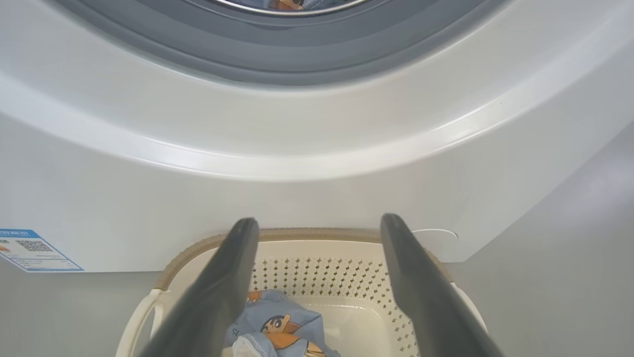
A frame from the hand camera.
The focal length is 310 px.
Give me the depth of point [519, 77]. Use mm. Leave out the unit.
222
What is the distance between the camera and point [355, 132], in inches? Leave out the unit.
10.2
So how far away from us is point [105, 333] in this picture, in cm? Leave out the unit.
36.8
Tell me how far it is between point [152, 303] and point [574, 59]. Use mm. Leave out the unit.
384
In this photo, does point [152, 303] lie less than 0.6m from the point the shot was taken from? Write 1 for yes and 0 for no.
1
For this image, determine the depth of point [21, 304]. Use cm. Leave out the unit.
37.5
